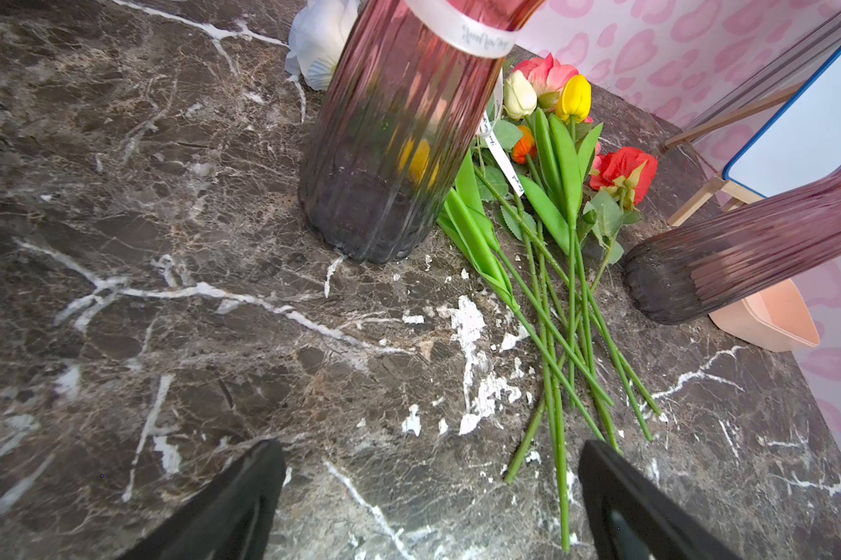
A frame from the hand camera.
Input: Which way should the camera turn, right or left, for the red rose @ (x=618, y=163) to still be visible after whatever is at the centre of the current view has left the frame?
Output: right
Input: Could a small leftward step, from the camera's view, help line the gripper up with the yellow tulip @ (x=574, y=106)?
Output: no
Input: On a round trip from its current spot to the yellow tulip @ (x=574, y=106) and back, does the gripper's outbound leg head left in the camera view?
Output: no
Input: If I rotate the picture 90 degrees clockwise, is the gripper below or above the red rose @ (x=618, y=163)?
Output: above
